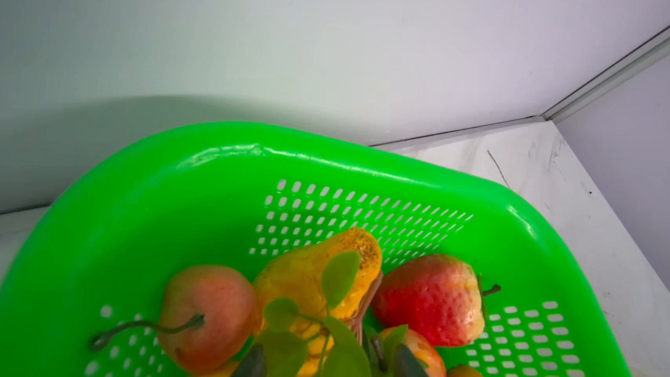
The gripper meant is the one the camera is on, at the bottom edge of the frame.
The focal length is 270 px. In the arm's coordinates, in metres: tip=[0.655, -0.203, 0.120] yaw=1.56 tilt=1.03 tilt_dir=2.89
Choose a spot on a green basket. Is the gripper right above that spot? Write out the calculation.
Green basket: pixel (227, 194)
Where the gripper would land: (316, 363)
Error right in the image: about -0.045 m
Error up in the image: about 0.060 m
Image right, in the arm's axes = (cos(yaw), sin(yaw)) = (cos(1.56), sin(1.56)) = (0.011, 1.000)
Image up, in the arm's axes = (-sin(yaw), cos(yaw)) = (-1.000, 0.011)
Move = error right * image right + error up * image up = -0.045 * (0.011, 1.000) + 0.060 * (-1.000, 0.011) = (-0.060, -0.044) m
Target = tip + move = (0.655, -0.203) + (-0.060, -0.044) = (0.595, -0.247) m
Length of the move = sqrt((-0.060)^2 + (-0.044)^2) = 0.074 m
Lined up (within 0.02 m)? 0.074 >= 0.02, so no
